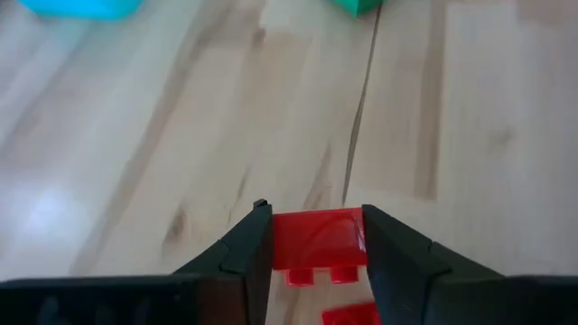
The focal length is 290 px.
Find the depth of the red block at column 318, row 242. approximately 97 millimeters
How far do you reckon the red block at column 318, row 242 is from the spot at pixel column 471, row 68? approximately 156 millimeters
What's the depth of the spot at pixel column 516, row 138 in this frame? approximately 155 millimeters
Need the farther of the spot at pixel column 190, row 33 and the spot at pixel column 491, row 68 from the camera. the spot at pixel column 190, row 33
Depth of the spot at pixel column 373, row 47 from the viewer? approximately 194 millimeters
